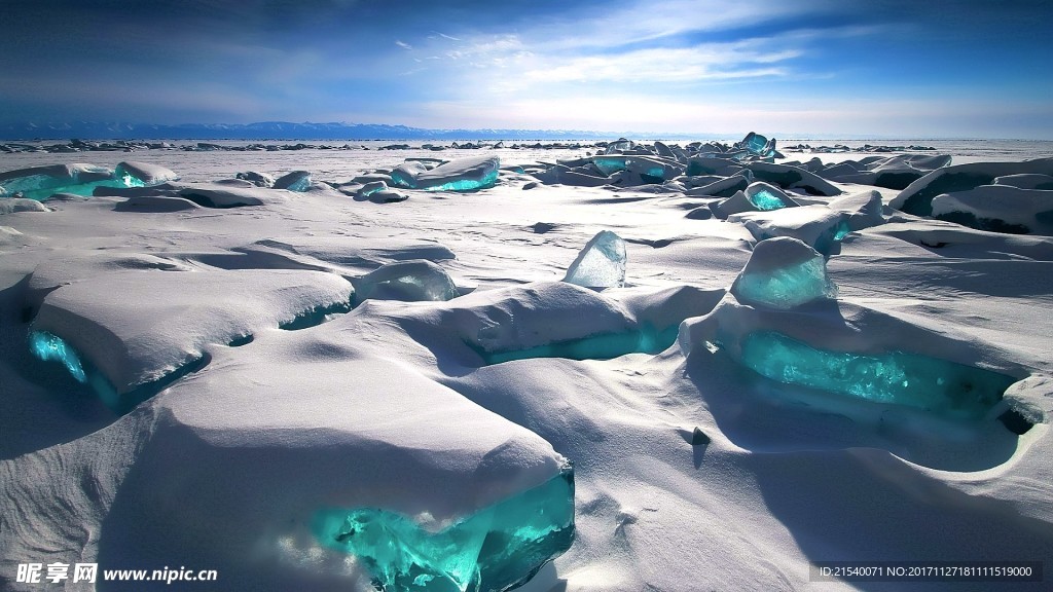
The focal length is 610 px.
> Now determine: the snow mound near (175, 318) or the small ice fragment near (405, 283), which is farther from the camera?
The small ice fragment
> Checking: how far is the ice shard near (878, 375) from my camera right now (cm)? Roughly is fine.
Roughly 210 centimetres
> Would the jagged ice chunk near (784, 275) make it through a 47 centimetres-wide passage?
Yes
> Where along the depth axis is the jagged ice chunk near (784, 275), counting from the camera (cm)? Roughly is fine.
Roughly 238 centimetres
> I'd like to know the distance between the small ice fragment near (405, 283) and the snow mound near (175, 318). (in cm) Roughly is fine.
Roughly 96 centimetres
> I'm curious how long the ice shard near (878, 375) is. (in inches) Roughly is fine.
Roughly 35 inches
